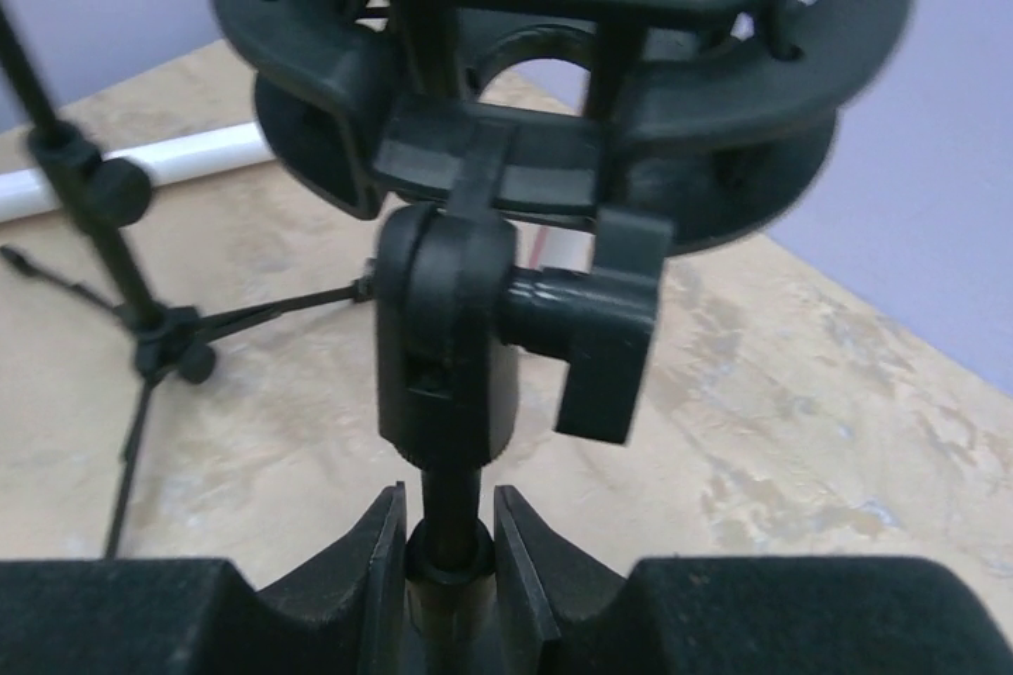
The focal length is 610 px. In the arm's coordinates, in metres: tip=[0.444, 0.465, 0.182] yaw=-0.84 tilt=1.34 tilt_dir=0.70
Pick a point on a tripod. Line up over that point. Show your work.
Tripod: pixel (100, 186)
Where the gripper would land: (451, 495)
Error right in the image ≈ -0.115 m
Error up in the image ≈ 0.103 m
Image right, in the arm's axes = (cos(yaw), sin(yaw)) = (cos(-0.84), sin(-0.84)) = (0.667, -0.745)
Image up, in the arm's axes = (-sin(yaw), cos(yaw)) = (0.745, 0.667)
Move = error right × image right + error up × image up = -0.115 × (0.667, -0.745) + 0.103 × (0.745, 0.667) = (0.000, 0.154) m
Target = tip + move = (0.444, 0.465) + (0.000, 0.154) = (0.444, 0.619) m
Length of the move = √(0.000² + 0.154²) = 0.154 m
Lined up before moving (within 0.02 m)? 0.154 ≥ 0.02, so no
